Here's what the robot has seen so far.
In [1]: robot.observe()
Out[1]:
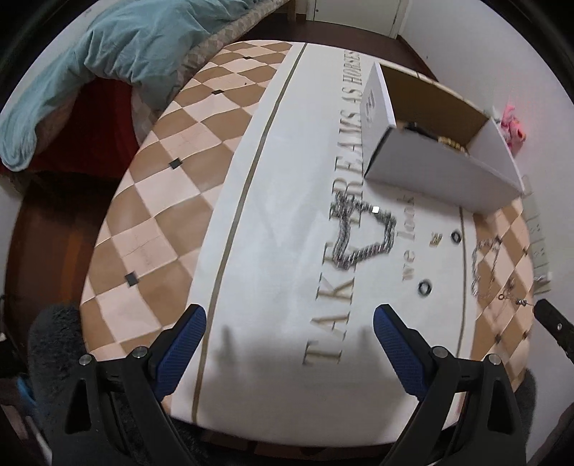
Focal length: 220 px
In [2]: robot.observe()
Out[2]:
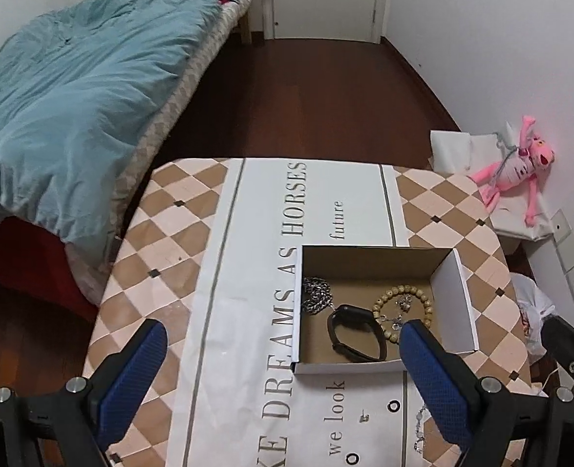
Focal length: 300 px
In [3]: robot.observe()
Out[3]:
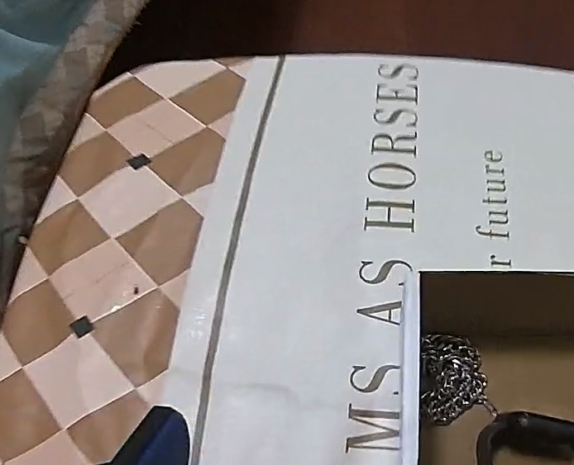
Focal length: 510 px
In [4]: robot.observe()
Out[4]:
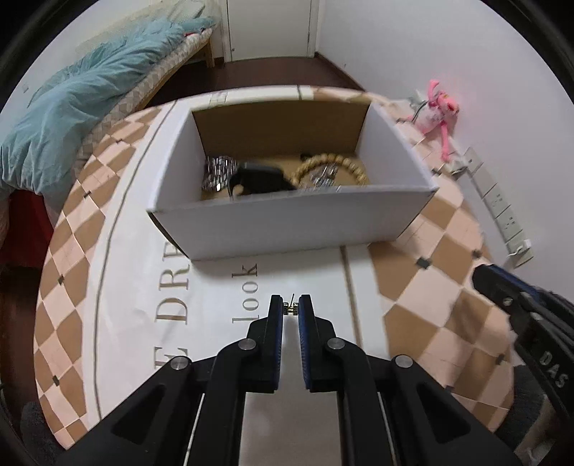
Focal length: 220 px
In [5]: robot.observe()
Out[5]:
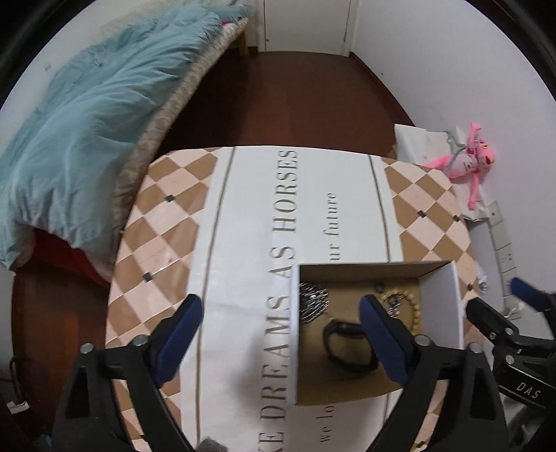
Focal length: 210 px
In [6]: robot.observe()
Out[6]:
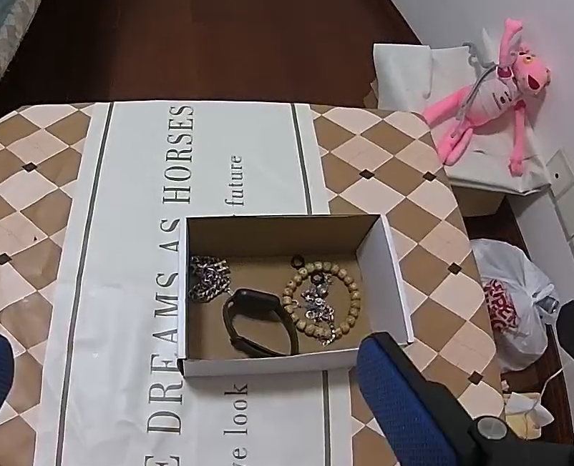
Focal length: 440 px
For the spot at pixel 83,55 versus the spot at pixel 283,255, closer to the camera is the spot at pixel 283,255.
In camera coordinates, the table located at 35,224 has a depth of 0.394 m.
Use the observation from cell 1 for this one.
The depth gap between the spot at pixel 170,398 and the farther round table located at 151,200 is 0.050 m.
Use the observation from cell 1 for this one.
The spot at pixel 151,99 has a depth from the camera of 0.253 m.
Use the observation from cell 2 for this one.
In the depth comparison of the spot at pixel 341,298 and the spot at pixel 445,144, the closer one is the spot at pixel 341,298.
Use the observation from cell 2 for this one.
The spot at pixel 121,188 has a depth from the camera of 0.480 m.
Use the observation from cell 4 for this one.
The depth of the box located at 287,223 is 0.135 m.
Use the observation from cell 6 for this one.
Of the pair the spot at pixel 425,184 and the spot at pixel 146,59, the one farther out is the spot at pixel 146,59.
